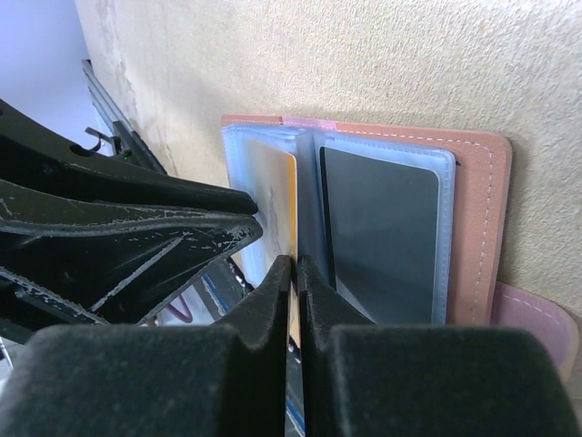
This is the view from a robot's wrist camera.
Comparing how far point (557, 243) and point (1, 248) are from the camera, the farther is point (1, 248).
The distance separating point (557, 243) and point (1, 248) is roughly 166 mm.
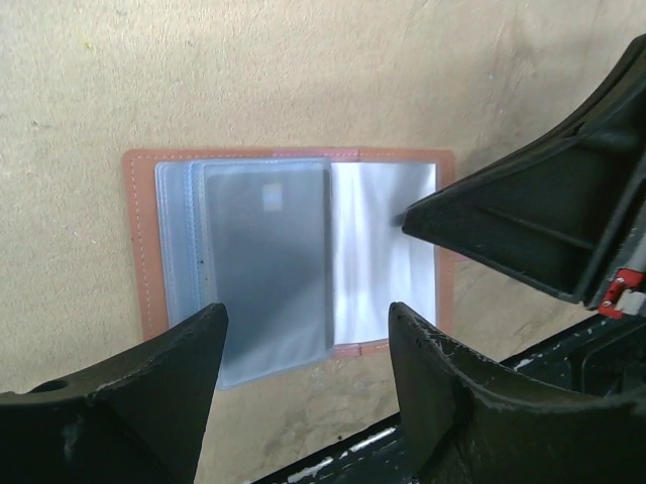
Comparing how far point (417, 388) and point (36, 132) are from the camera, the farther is point (36, 132).
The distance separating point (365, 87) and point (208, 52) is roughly 71 mm.
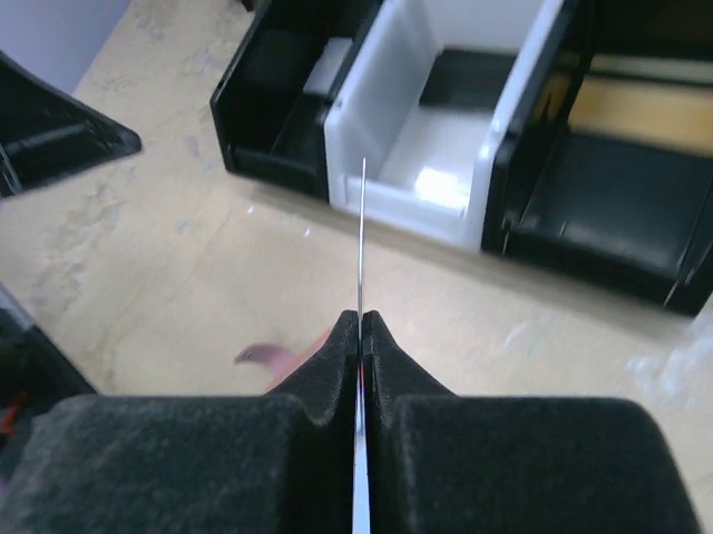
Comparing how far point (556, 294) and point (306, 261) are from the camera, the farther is point (306, 261).
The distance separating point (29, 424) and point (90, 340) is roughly 99 mm.
